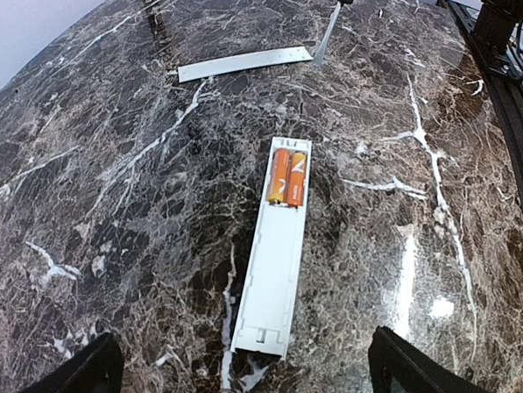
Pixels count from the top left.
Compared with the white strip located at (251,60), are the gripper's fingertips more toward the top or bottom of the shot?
bottom
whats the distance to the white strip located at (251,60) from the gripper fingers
approx 29.6 centimetres
